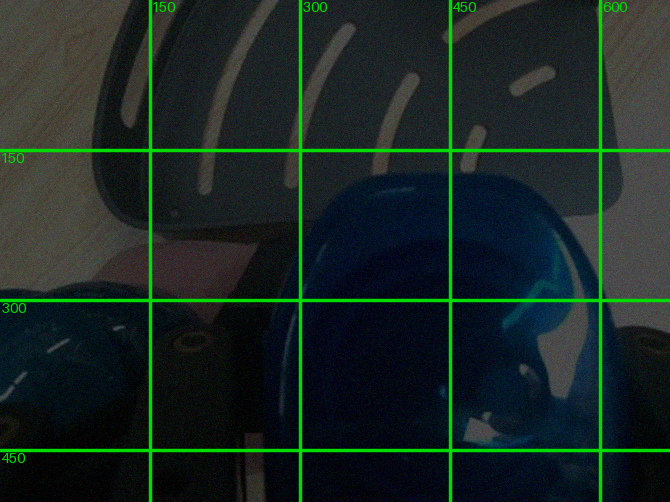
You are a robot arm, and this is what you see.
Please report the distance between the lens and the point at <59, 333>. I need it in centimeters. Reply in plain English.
Roughly 6.6 cm from the viewpoint.

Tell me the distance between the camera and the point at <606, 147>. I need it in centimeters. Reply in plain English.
Depth: 20.5 cm.

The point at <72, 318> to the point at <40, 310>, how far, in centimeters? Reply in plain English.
About 0.4 cm.

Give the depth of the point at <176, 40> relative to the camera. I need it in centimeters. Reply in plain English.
Its depth is about 21.8 cm.

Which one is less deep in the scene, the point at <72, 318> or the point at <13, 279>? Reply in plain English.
Should be the point at <72, 318>.

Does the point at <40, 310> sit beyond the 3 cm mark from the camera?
Yes.

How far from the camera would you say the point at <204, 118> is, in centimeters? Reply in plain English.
It's 21.7 cm away.

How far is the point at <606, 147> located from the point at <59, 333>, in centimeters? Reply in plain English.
Roughly 22.4 cm.

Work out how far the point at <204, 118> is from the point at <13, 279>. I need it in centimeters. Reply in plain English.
They're about 11.5 cm apart.

